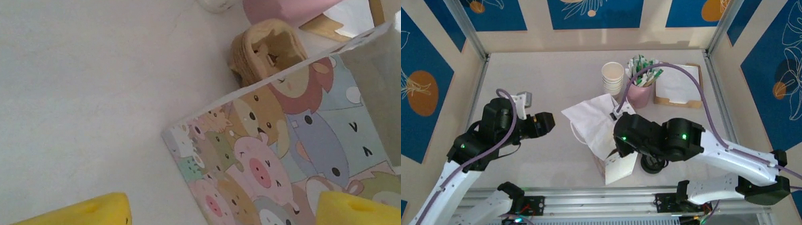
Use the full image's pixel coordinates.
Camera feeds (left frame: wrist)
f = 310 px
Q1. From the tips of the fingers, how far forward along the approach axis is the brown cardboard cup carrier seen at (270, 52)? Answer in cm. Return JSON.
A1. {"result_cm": 38.4}

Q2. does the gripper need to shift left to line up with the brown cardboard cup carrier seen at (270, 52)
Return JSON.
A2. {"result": false}

